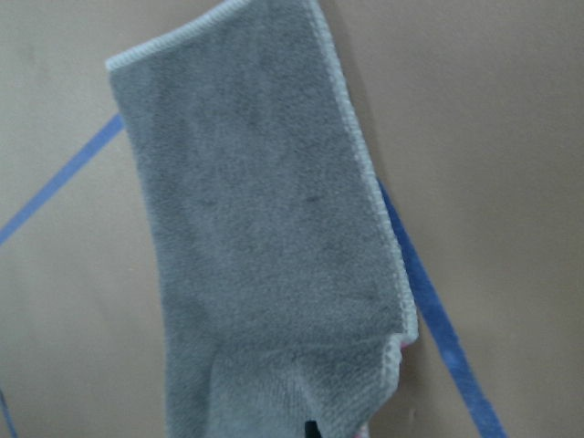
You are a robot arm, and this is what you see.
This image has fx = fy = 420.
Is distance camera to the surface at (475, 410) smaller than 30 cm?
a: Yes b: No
a
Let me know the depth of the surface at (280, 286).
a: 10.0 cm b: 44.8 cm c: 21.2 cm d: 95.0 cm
c
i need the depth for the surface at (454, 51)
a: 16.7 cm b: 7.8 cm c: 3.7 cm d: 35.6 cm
a
